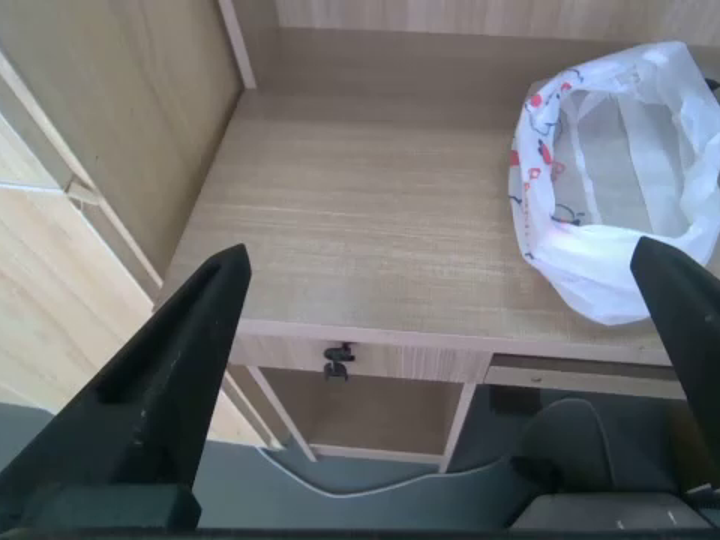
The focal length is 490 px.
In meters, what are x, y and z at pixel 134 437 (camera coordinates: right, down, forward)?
(-0.034, 0.025, 0.075)

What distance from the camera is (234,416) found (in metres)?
0.846

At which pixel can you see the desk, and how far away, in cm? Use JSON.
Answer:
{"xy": [362, 210], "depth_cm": 50.3}

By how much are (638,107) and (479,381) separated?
1.203 feet

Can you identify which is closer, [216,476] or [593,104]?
[593,104]

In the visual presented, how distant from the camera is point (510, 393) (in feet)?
3.597

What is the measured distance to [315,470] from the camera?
1.040 metres

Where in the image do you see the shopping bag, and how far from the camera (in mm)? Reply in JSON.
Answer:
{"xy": [596, 278], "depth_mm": 380}

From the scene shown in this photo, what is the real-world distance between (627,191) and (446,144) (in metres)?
0.201

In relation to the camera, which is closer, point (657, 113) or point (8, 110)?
point (8, 110)

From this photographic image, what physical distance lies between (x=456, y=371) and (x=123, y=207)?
35.9 centimetres

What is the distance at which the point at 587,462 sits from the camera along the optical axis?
0.999m

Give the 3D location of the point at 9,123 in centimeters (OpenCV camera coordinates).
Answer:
(-22.7, -9.5, 33.5)

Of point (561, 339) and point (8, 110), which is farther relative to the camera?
point (561, 339)

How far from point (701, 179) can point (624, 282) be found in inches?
7.00

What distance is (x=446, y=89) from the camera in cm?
61.1

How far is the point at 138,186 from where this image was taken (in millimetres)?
459

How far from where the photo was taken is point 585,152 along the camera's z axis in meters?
0.535

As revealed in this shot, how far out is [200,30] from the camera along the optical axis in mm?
522
